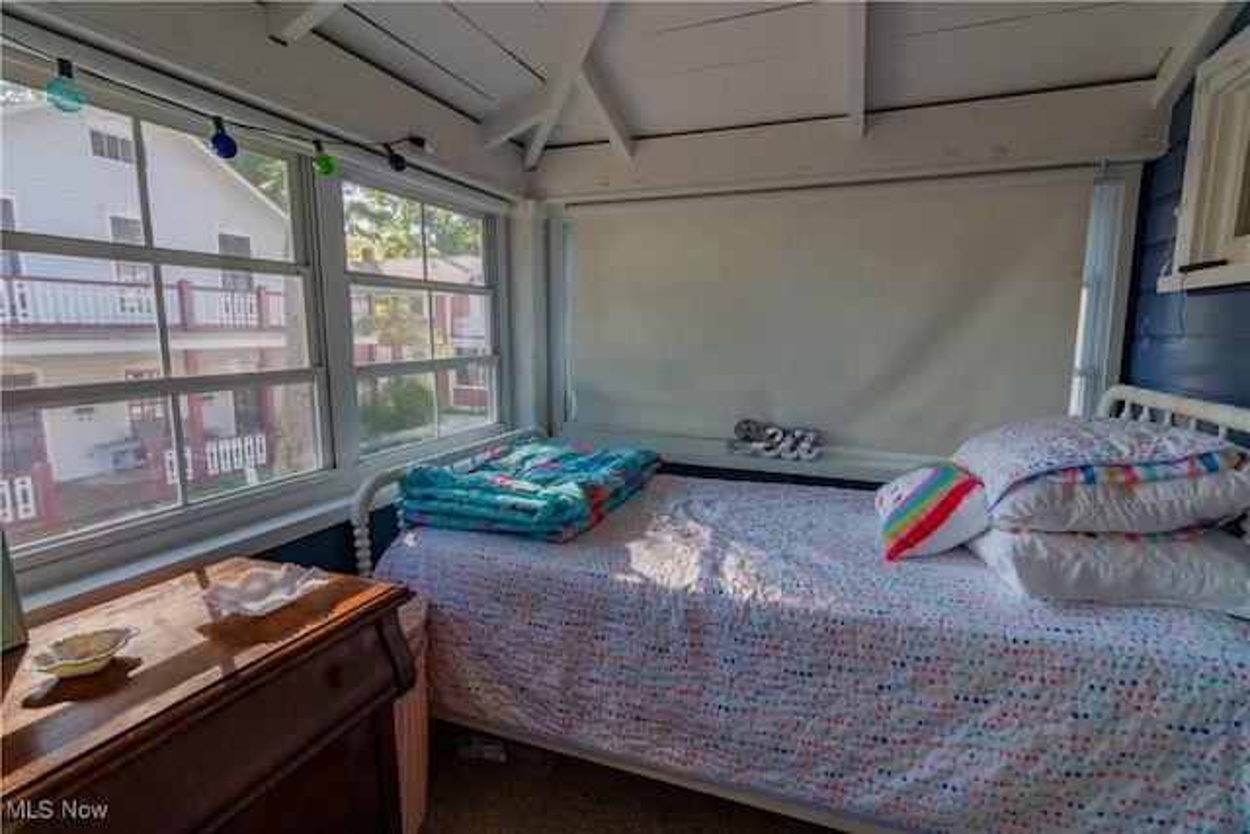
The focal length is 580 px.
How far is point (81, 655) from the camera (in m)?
0.874
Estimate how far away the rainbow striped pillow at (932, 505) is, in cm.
147.0
